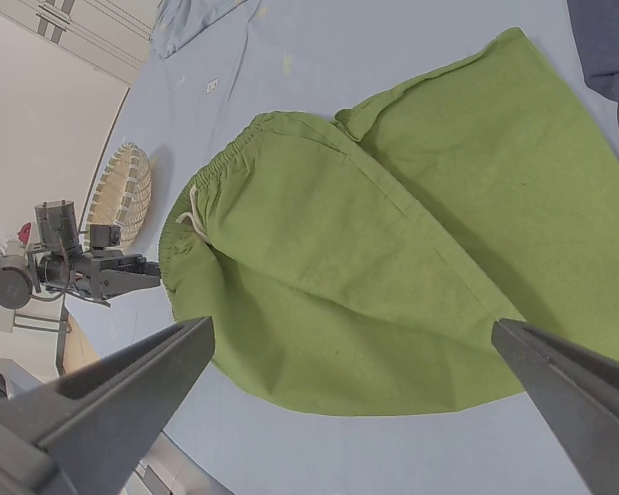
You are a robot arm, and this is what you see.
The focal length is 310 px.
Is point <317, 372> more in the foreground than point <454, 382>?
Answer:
nope
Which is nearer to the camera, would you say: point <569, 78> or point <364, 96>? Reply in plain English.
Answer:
Point <569, 78> is closest.
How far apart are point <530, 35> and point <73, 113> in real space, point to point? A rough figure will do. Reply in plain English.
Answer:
That's roughly 174 inches.
